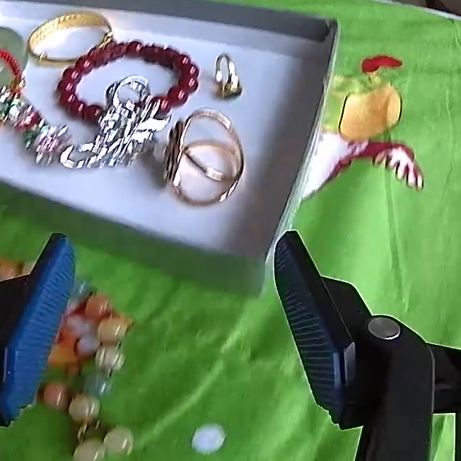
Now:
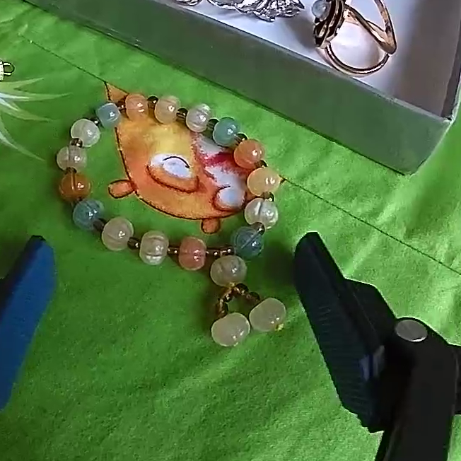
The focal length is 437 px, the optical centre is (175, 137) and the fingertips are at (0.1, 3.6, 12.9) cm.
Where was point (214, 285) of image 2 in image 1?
[72, 421]
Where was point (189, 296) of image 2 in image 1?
[57, 429]
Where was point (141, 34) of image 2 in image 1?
[12, 203]
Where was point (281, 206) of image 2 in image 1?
[130, 348]
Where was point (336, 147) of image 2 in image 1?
[184, 283]
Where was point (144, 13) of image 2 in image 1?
[9, 188]
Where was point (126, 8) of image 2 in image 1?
out of view
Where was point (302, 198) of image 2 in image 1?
[150, 337]
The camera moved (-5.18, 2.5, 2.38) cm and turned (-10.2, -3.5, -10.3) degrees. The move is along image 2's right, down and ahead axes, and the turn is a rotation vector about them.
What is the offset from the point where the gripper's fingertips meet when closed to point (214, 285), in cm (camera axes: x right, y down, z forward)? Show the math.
Match in image 1: (72, 421)
Lens distortion: too large to triangulate
Depth ~ 12.0 cm
Right of the camera ~ 1.1 cm
Down from the camera ~ 4.3 cm
Offset = (right, down, depth) - fingertips = (1.1, 4.3, 12.0) - (0.1, 3.6, 12.9) = (1.0, 0.7, -0.9) cm
If I closed now, would that point be between the fingertips? yes
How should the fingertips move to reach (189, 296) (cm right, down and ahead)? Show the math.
Match in image 1: (57, 429)
Lens distortion: too large to triangulate
Depth ~ 11.8 cm
Right of the camera ~ 0.4 cm
Down from the camera ~ 4.5 cm
Offset = (right, down, depth) - fingertips = (0.4, 4.5, 11.8) - (0.1, 3.6, 12.9) = (0.3, 0.9, -1.1) cm
If I closed now, would that point be between the fingertips? yes
